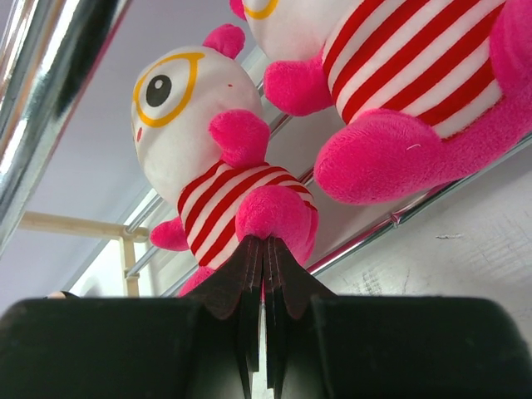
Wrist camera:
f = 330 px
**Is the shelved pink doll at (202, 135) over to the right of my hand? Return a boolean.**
false

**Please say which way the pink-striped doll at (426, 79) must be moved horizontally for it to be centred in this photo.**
left

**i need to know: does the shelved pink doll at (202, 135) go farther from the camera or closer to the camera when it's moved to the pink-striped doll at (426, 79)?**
closer

